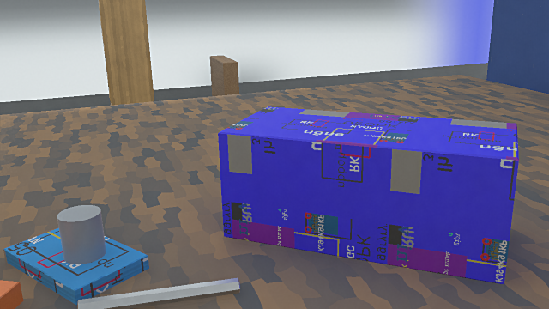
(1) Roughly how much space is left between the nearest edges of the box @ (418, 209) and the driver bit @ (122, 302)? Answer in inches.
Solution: 2.0
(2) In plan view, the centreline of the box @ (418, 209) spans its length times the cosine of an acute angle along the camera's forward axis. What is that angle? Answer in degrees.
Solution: 67
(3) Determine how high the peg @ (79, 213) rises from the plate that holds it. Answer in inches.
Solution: 1.0
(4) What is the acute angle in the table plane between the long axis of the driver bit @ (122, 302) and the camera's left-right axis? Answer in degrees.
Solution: 13
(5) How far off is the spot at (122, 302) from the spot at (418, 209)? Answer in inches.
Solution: 6.3
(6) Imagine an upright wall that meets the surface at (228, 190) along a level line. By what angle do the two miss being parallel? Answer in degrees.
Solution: 0
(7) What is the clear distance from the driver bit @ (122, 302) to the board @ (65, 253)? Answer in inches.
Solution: 0.2
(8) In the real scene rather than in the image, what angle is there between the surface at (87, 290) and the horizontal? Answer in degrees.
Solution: 89
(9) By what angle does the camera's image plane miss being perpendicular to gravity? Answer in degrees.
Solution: 73
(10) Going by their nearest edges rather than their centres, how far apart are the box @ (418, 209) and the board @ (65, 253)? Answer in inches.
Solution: 2.2
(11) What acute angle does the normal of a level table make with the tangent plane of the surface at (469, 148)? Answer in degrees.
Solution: 90
